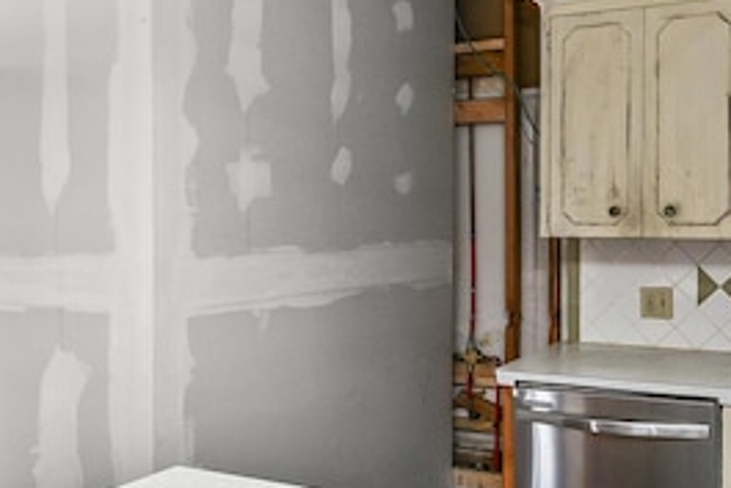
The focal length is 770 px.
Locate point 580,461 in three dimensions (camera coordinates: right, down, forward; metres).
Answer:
(0.66, 0.66, 2.25)

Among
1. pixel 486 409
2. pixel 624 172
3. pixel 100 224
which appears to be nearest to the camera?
pixel 100 224

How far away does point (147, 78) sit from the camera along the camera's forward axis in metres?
1.98

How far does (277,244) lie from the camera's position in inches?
92.4

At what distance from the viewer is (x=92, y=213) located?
2.07 metres

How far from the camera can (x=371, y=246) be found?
277cm

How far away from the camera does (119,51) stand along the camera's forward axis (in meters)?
2.02

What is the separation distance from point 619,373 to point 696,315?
58 cm

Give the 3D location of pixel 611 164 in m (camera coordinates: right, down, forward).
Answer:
(0.84, -0.27, 2.49)

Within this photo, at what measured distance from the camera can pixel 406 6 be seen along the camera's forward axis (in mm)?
2973

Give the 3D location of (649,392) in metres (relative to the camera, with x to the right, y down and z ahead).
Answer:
(0.84, 0.44, 2.15)

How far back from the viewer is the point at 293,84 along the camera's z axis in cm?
240

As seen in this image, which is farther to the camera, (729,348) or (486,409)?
(486,409)

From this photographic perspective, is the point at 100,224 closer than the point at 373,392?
Yes

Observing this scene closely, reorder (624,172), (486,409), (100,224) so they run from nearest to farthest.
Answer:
(100,224) < (624,172) < (486,409)

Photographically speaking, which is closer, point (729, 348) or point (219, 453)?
point (219, 453)

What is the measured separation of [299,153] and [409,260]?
76 cm

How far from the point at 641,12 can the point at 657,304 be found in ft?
3.46

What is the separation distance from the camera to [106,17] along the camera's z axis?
2035 mm

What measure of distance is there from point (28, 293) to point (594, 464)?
5.37ft

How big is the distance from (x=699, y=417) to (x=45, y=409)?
1.76 meters

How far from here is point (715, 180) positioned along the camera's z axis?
2.29 metres

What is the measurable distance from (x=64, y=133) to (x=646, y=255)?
1.94 meters
